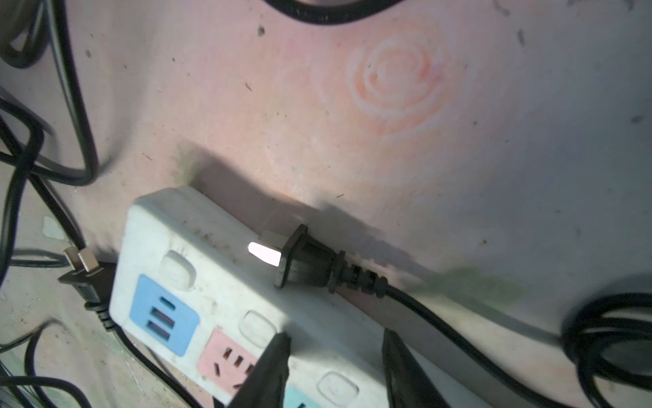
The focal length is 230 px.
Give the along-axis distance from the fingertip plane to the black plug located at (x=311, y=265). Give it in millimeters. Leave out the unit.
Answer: 12
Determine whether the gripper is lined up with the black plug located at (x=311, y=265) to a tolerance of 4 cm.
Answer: yep
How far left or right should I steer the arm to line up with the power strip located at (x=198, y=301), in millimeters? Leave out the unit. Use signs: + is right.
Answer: -58
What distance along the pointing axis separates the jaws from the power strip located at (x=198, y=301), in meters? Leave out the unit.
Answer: 0.010
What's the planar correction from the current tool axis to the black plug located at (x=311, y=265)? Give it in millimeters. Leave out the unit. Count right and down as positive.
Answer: -8, -27
